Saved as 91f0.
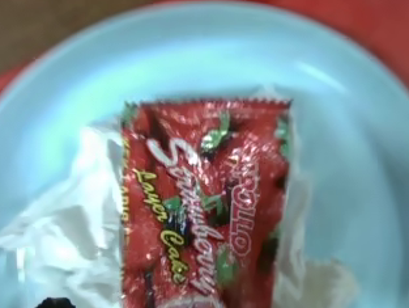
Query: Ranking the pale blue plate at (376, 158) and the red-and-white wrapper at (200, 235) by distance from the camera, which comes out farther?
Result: The pale blue plate.
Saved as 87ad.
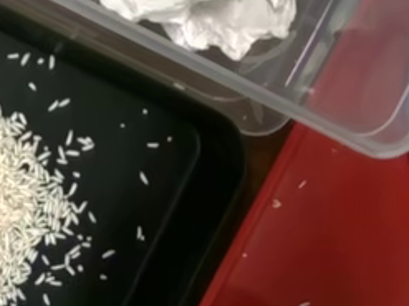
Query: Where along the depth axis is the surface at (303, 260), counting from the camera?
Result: 31.1 cm.
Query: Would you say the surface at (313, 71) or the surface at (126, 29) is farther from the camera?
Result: The surface at (313, 71).
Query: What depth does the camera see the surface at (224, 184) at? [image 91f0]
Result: 13.9 cm.
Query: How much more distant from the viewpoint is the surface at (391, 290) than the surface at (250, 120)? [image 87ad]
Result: 5.5 cm.
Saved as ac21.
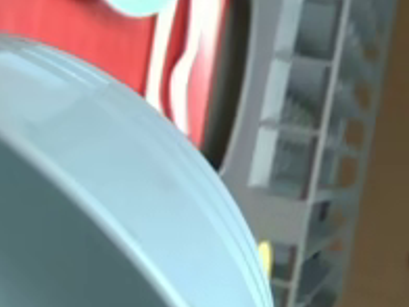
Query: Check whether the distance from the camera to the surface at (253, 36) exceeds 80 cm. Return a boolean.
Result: False
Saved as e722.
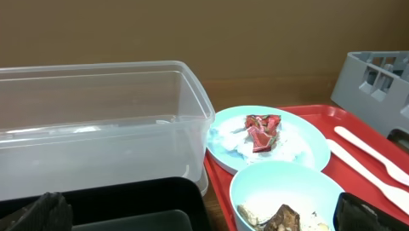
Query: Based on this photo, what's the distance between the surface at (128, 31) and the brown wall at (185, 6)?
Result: 12.4 cm.
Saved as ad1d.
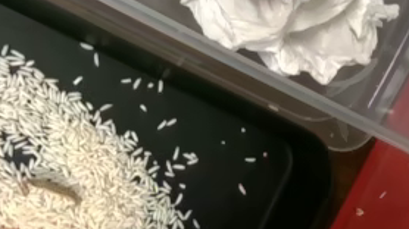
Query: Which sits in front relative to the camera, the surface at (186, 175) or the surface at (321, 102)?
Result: The surface at (321, 102).
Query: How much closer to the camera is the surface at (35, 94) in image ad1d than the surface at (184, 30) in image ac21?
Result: 19.1 cm.
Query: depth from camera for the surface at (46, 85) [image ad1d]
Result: 25.4 cm.
